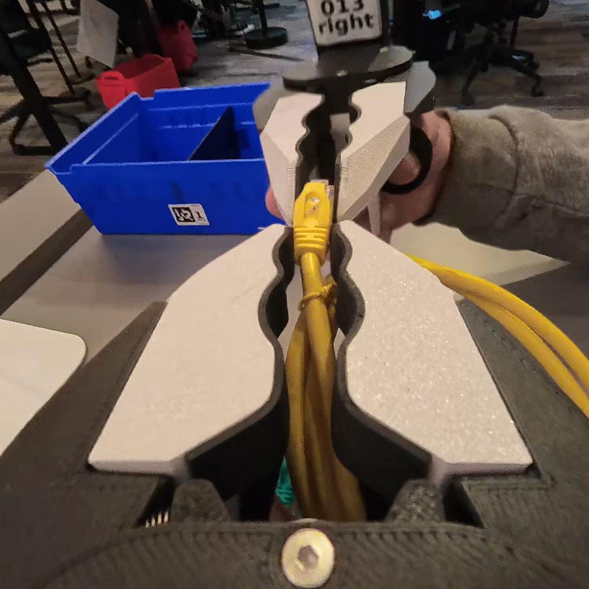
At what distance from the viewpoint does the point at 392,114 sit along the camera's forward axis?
17.1cm

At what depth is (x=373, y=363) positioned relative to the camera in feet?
0.260

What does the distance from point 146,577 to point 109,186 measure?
480mm

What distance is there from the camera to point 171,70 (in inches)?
104.29

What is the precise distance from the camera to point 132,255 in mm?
500

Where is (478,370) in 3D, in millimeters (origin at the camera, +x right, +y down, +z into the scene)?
(34, 13, 77)

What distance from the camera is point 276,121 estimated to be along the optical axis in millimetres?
192

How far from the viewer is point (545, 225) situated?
30.2cm

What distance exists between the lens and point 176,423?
0.071m

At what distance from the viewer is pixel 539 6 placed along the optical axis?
190.3cm

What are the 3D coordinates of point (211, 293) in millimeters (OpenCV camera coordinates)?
(-18, -1, 97)

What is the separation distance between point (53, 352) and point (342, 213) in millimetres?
363

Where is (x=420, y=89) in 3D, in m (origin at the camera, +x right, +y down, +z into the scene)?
(0.059, -0.095, 0.186)

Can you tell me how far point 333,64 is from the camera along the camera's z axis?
0.227 m
